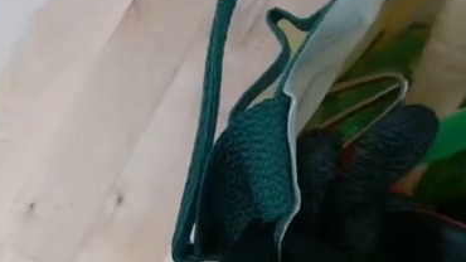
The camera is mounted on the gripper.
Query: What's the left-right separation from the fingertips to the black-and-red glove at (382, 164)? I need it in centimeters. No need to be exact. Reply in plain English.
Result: The lateral offset of the black-and-red glove at (382, 164) from the gripper fingertips is 3 cm right.
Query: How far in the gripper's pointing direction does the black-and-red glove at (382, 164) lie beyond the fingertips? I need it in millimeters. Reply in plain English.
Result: The approach-axis offset between the TCP and the black-and-red glove at (382, 164) is 7 mm.
